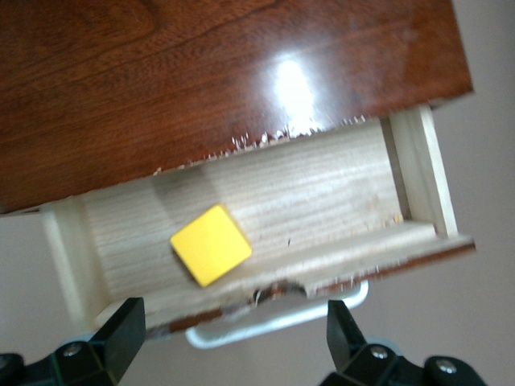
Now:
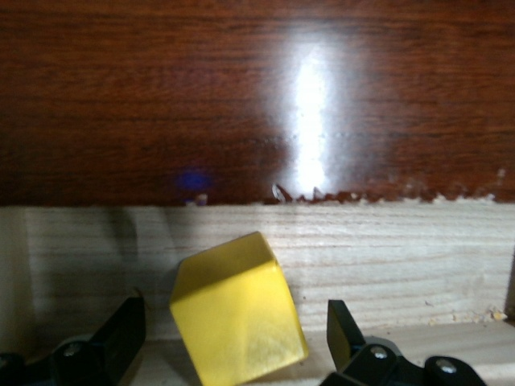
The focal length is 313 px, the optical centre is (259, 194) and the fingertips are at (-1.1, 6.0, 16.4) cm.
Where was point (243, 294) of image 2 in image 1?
[207, 226]
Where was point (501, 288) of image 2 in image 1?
[393, 199]
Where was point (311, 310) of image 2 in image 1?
[267, 242]
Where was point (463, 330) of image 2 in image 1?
[374, 234]
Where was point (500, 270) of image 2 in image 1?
[387, 187]
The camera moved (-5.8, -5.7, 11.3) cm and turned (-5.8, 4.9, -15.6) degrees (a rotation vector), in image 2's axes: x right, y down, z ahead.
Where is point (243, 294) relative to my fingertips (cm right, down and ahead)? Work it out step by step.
Match in image 1: (207, 226)
Lens distortion: small
Corrected for the turn = (207, 226) rotated by (5.8, -4.9, 15.6) degrees = (177, 176)
Parallax in y = 176 - 294 = -118 px
Pixels from centre = 176 - 194 = -18 px
Depth = (focal length * move down - pixels from centre * move ahead) / parallax = (313 * (-5.7) - (-18) * 11.3) / (-118) = (-1784.1 - (-203.4)) / (-118) = -1580.7 / (-118) = 13.4 cm
Right of the camera = (x - centre x) * depth / focal length = (243 - 259) * 13.4 / 313 = -0.7 cm
Down from the camera = (y - centre y) * depth / focal length = (294 - 194) * 13.4 / 313 = 4.3 cm
From the fingertips = (right, down, depth) - fingertips = (-0.7, 4.3, 13.4) - (-1.1, 6.0, 16.4) = (0.4, -1.7, -3.0) cm
Is that point where the fingertips would close? no
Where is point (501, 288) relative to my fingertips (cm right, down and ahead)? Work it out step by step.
Match in image 1: (393, 199)
Lens distortion: small
Corrected for the turn = (393, 199) rotated by (5.8, -4.9, 15.6) degrees = (361, 199)
Parallax in x = 361 - 501 = -140 px
Pixels from centre = 361 - 259 = 102 px
Depth = (focal length * move right - pixels from centre * move ahead) / parallax = (313 * (-5.8) - 102 * 11.3) / (-140) = (-1815.4 - 1152.6) / (-140) = -2968 / (-140) = 21.2 cm
Right of the camera ≈ 16.6 cm
Down from the camera ≈ 6.5 cm
From the fingertips = (right, down, depth) - fingertips = (16.6, 6.5, 21.2) - (-1.1, 6.0, 16.4) = (17.7, 0.5, 4.8) cm
Is that point where the fingertips would close? no
